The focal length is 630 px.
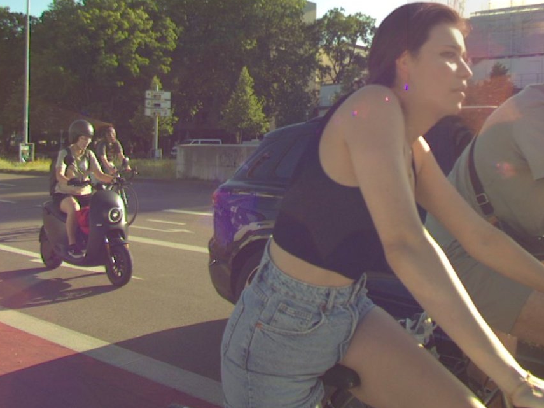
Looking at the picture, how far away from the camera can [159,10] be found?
70.2 m

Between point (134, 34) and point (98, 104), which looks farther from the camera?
point (98, 104)

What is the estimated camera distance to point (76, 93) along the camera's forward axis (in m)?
61.6

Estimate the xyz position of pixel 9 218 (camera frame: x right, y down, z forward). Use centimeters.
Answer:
(-492, 24, 1211)

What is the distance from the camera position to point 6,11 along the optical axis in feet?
256

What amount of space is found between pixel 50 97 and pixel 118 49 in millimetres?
8948

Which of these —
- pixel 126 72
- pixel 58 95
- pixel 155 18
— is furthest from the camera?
pixel 155 18

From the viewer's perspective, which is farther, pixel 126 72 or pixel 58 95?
pixel 126 72

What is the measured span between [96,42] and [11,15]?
21631mm

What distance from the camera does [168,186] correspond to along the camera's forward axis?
18.7 m

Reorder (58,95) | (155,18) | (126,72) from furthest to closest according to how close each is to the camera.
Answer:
(155,18)
(126,72)
(58,95)

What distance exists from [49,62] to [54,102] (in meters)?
3.93

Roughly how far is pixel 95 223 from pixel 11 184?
16370 mm

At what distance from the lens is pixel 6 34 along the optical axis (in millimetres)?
75106

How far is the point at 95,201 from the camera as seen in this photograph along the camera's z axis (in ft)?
21.7

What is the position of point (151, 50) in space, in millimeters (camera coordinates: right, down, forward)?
(-12632, -15672, 65492)

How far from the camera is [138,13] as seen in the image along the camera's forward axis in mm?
65006

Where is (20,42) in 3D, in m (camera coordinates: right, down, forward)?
(-30.64, -19.24, 76.37)

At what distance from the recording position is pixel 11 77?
75.6 metres

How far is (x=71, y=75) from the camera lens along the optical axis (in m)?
64.7

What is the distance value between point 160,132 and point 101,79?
63.6 feet

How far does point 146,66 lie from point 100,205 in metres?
59.5

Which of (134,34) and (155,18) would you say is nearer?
(134,34)
